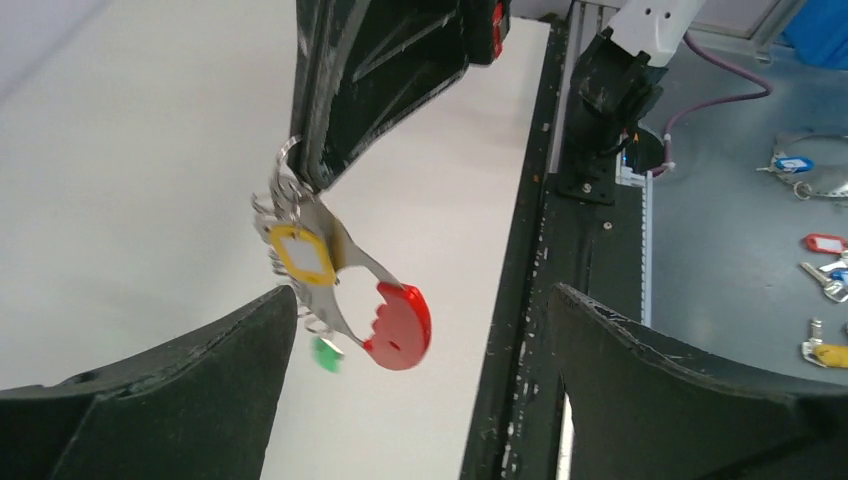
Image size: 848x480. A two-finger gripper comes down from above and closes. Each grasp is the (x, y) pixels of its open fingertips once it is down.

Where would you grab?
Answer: [[328, 379], [335, 342]]

